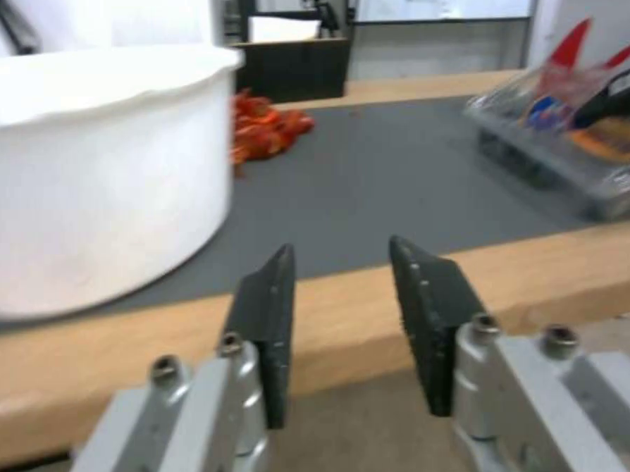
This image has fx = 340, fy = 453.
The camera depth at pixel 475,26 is 9.7 feet.
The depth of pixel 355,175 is 1.1 feet.
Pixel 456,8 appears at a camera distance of 8.5 feet.
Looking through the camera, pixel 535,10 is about 9.1 feet away.
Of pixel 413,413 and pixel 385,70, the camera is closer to pixel 413,413.
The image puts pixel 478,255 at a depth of 0.8 feet.
